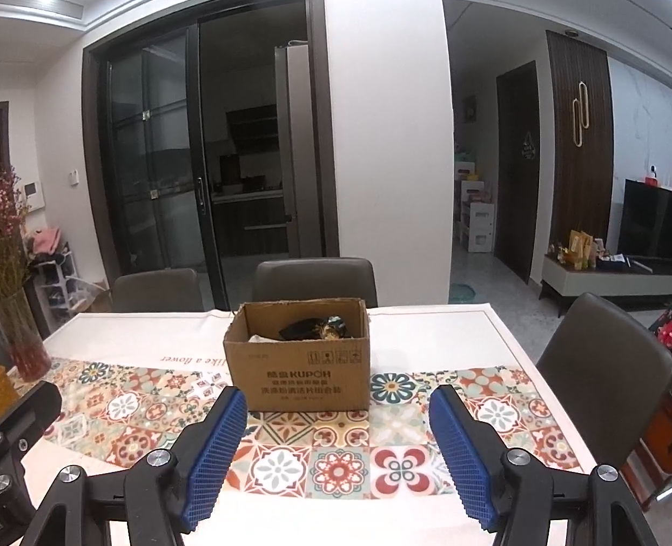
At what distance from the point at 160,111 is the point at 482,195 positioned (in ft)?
11.277

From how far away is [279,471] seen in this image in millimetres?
418

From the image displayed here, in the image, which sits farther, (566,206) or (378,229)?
(566,206)

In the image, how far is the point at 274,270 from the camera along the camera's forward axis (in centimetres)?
99.4

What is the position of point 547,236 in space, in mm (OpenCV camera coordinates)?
(1751, -337, 2363)

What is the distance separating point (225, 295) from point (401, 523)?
1818mm

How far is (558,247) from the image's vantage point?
2221mm

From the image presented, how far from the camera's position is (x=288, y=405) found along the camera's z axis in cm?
53.0

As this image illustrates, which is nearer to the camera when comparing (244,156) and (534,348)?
(534,348)

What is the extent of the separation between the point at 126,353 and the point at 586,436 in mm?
1108

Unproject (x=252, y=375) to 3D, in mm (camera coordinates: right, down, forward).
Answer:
(-135, 164, 507)

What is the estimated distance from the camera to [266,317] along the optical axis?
0.627 meters

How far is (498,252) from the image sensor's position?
3.466 m

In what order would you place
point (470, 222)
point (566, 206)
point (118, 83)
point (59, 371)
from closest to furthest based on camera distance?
1. point (59, 371)
2. point (118, 83)
3. point (566, 206)
4. point (470, 222)

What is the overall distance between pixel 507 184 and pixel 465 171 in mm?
783

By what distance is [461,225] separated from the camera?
3.780 metres

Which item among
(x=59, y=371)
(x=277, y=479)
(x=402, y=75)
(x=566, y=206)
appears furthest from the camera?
(x=566, y=206)

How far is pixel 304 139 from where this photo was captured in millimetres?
1698

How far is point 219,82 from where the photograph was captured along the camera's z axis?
3.242 metres

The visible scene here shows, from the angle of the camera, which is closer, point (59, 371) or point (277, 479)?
point (277, 479)

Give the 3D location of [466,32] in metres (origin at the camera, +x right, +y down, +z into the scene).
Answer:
(1.426, -2.720, 2.778)

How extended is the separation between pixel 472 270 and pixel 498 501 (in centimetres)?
335.2

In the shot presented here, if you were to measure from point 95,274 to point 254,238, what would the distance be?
2027 mm
